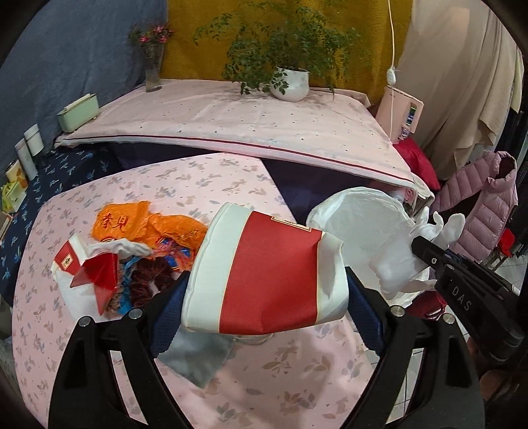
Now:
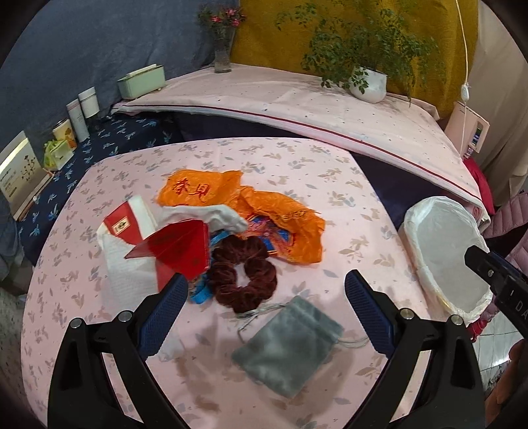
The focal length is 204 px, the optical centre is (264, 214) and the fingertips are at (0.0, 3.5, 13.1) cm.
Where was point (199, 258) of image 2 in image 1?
[113, 282]
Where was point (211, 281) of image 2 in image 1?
[130, 297]
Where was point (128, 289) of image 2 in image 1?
[79, 311]
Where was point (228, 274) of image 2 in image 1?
[142, 291]
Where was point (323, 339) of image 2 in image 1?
[220, 337]
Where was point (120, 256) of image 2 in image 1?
[67, 287]
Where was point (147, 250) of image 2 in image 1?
[83, 279]
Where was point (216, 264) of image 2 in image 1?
[132, 284]
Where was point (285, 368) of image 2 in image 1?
[194, 362]
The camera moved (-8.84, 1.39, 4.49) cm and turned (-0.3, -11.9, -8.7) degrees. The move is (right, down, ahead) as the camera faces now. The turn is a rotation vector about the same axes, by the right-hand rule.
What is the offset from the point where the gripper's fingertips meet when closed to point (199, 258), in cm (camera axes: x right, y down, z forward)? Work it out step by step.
Same point in image 1: (113, 282)
Lens distortion: too large to triangulate
Estimated depth: about 16.3 cm
Right of the camera: about -5.5 cm
Down from the camera: about 3.7 cm
From the fingertips = (right, down, depth) - fingertips = (-5.5, 3.7, 16.3) - (0.0, 3.5, 13.1) = (-5.5, 0.2, 3.2) cm
Between the fingers? no
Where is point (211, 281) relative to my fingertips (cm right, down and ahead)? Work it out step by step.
Same point in image 1: (130, 297)
Lens distortion: too large to triangulate
Estimated depth: about 19.8 cm
Right of the camera: about -5.6 cm
Down from the camera: about 7.0 cm
From the fingertips = (right, down, depth) - fingertips = (-5.6, 7.0, 19.8) - (0.0, 3.5, 13.1) = (-5.6, 3.5, 6.7) cm
Between the fingers? no
